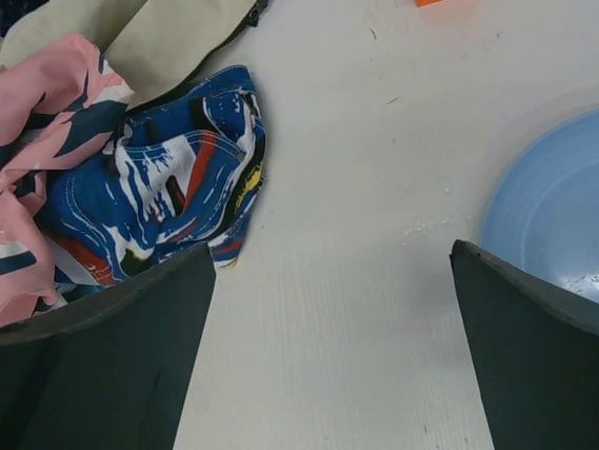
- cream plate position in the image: cream plate not visible
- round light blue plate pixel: <590, 209>
